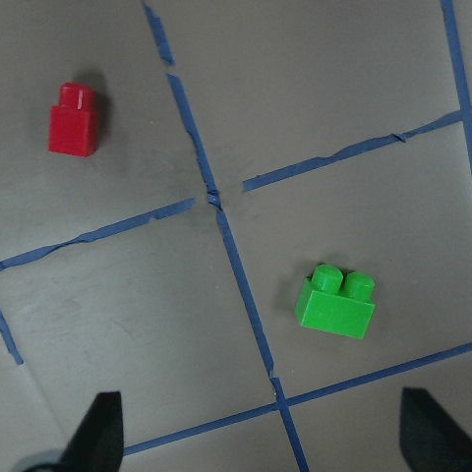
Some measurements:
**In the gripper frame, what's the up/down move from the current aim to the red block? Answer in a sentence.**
It's 12.9 cm up.

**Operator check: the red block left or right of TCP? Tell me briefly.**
From what I can see, left.

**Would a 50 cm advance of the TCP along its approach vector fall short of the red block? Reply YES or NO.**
NO

